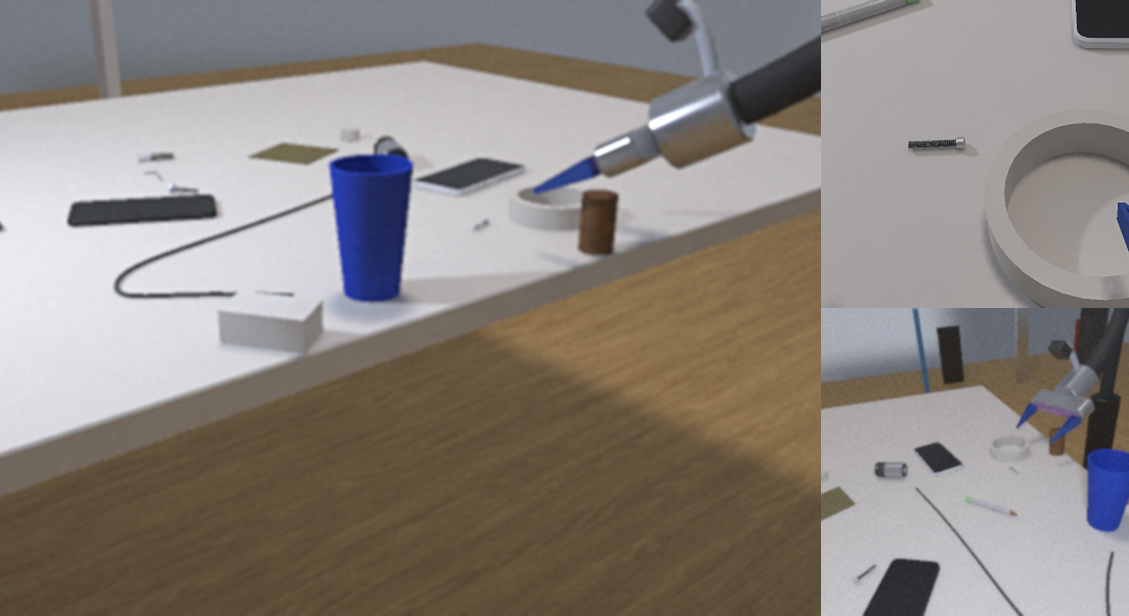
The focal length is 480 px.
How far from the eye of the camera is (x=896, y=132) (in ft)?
0.875

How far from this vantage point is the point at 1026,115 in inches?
10.42

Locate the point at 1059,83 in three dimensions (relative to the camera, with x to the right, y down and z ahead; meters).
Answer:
(0.050, -0.042, 0.276)

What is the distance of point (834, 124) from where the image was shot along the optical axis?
0.901ft

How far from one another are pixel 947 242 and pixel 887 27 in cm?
16.7

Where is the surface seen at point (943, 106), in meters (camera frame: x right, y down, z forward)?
(-0.018, -0.027, 0.274)

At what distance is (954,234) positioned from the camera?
227 mm

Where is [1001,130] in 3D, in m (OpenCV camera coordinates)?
(0.015, -0.013, 0.260)

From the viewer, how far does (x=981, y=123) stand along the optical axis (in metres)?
0.264

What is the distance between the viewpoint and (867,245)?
0.228m

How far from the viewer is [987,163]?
24.8 centimetres

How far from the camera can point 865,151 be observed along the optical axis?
10.28 inches

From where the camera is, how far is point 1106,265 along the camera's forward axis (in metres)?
0.210
